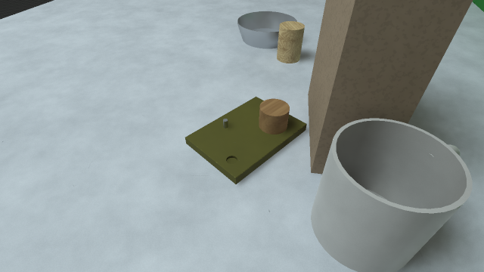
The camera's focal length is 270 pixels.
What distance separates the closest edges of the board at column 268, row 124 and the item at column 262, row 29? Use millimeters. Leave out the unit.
177
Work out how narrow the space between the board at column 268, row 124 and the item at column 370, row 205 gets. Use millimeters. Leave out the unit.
69
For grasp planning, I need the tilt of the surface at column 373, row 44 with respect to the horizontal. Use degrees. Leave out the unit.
90
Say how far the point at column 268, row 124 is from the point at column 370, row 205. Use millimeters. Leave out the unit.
166
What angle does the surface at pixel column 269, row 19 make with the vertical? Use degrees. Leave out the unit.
16
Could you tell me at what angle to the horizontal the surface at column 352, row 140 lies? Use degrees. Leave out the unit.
90
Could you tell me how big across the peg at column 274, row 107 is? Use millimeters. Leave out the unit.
35
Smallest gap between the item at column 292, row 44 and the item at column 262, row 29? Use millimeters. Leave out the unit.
16
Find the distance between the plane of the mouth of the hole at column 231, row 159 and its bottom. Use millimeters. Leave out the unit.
3
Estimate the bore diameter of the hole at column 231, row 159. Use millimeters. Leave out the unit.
12
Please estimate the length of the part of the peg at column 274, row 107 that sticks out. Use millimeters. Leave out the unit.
28
